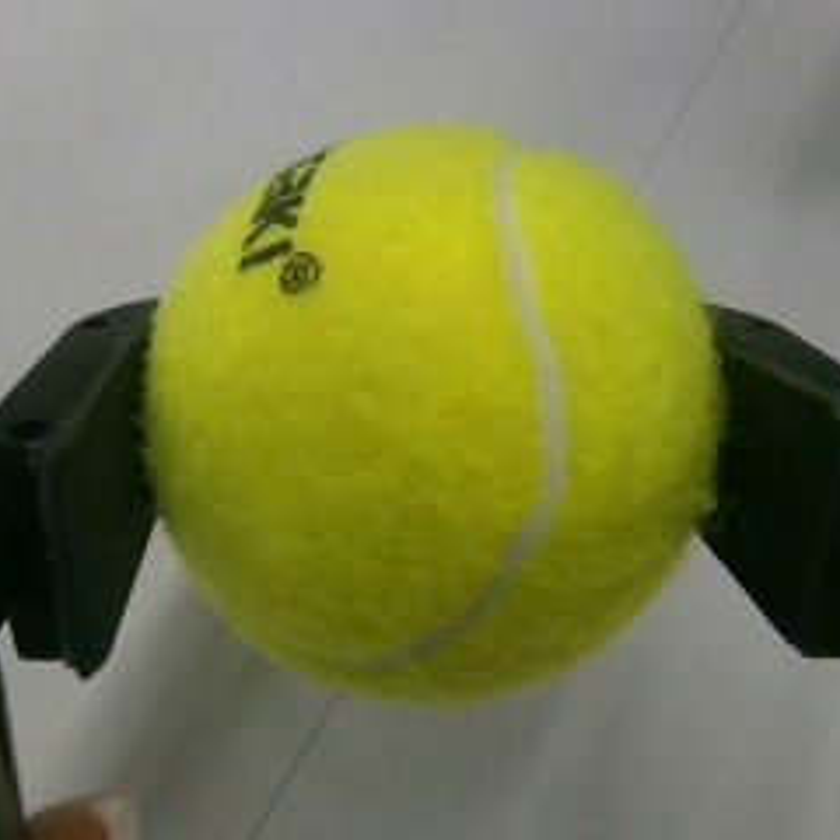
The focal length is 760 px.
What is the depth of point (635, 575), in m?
0.084
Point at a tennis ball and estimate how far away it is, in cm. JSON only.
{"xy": [432, 369], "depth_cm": 7.4}
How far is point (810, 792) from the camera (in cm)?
14.3
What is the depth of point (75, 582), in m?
0.079
